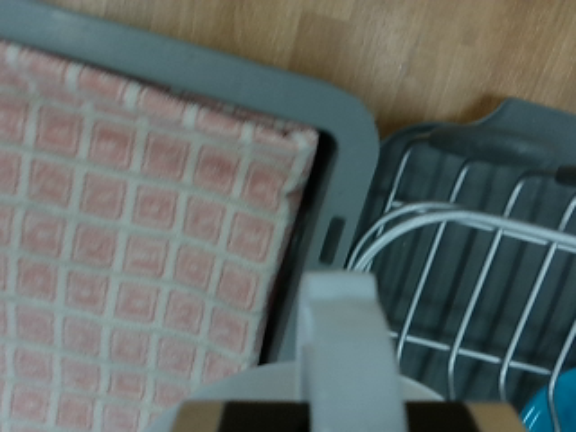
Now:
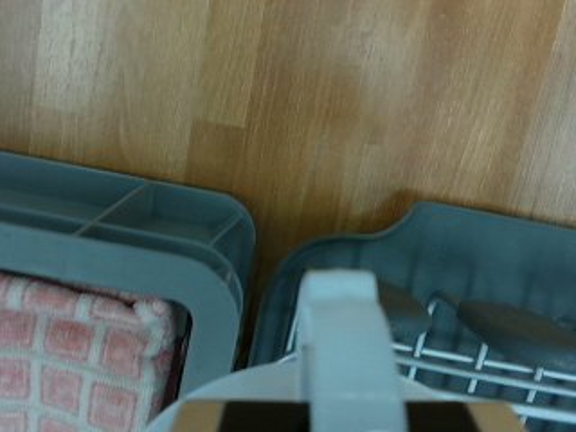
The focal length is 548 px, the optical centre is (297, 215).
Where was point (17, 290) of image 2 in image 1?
[192, 111]
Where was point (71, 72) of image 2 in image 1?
out of view
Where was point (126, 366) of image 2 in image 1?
[267, 198]
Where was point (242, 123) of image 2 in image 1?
[347, 17]
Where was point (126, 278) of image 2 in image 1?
[288, 105]
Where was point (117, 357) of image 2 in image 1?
[259, 190]
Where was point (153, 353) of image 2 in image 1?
[290, 190]
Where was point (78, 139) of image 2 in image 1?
[195, 23]
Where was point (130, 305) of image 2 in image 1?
[284, 133]
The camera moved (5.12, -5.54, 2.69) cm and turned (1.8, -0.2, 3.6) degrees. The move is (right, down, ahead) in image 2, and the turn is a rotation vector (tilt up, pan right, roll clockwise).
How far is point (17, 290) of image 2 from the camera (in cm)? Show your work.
Match in image 1: (192, 111)
Lens distortion: small
Without the rotation = (192, 111) rotated by (-1.8, 0.2, -3.6) degrees = (189, 135)
Disparity in x = 189 - 17 = 172 px
Pixels from centre = 189 - 297 = -108 px
Depth = (focal length * move right - pixels from centre * move ahead) / disparity = (548 * 5.12 - (-108) * 2.69) / 172 = (2805.76 - (-290.52)) / 172 = 3096.28 / 172 = 18.0 cm
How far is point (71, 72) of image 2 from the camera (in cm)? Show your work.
Match in image 1: out of view, so can't triangulate
Estimated depth: about 28.1 cm
